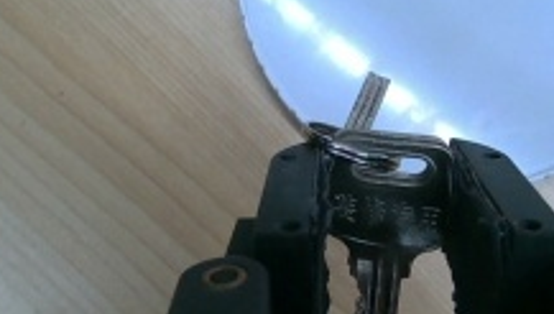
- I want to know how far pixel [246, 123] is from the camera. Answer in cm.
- Maybe 21.7 centimeters.
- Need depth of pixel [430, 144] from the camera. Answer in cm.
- Depth: 9.3 centimeters.
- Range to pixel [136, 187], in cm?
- Roughly 22.0 centimeters from the viewpoint.
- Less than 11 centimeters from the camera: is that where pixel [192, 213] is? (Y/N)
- N
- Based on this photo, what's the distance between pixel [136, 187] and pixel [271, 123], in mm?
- Best guess: 57 millimeters.
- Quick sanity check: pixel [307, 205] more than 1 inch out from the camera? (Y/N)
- Y
